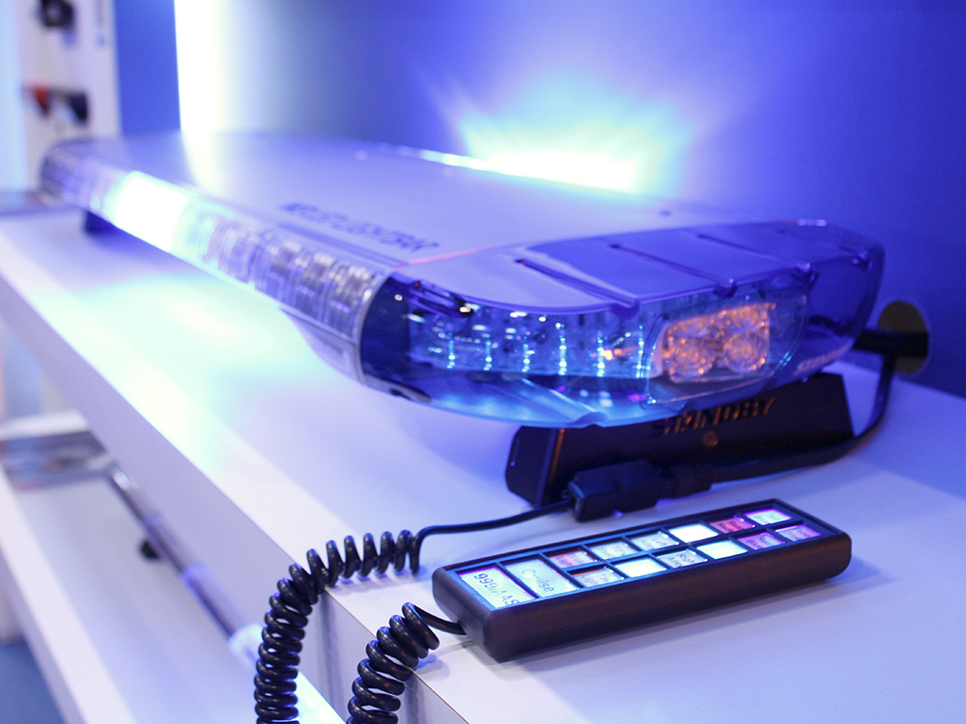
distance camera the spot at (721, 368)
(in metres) 0.626 m.
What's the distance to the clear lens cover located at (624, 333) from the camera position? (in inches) 23.5 in.
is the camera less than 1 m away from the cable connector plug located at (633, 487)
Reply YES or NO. YES.
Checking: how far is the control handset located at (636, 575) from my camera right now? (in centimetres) 52.5 cm.
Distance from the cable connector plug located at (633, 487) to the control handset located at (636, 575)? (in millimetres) 82 mm.
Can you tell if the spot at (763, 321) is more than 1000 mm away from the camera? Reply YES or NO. NO.
